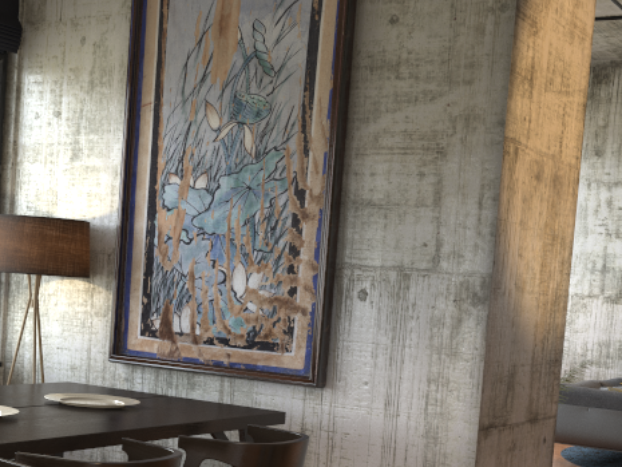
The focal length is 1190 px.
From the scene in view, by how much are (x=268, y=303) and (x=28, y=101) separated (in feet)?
8.42

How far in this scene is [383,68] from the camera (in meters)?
7.38

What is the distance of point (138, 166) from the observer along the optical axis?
8121mm

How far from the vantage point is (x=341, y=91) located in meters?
7.38

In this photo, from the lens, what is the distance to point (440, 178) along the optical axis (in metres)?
7.15

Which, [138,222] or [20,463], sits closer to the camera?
[20,463]

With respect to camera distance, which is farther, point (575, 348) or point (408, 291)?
point (575, 348)

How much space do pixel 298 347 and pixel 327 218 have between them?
32.2 inches

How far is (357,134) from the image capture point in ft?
24.4

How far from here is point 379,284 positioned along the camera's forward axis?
728 centimetres

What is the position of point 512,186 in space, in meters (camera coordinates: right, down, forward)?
(1.16, -0.26, 7.17)

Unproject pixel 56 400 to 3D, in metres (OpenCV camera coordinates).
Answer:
(-1.34, 0.88, 6.13)

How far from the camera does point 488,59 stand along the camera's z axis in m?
7.08

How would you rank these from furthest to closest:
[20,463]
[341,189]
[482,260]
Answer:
[341,189] > [482,260] > [20,463]

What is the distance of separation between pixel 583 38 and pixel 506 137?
1.51 meters

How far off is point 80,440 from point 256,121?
3139mm

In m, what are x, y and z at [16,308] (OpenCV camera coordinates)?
(-2.18, 0.54, 8.64)

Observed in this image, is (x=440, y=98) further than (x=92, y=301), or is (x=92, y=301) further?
(x=92, y=301)

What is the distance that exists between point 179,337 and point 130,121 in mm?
1526

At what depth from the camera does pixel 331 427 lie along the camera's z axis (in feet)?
24.2

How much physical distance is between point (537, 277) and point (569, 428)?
5.63m

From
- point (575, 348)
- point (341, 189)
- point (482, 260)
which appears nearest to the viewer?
point (482, 260)

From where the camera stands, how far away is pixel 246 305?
25.1ft
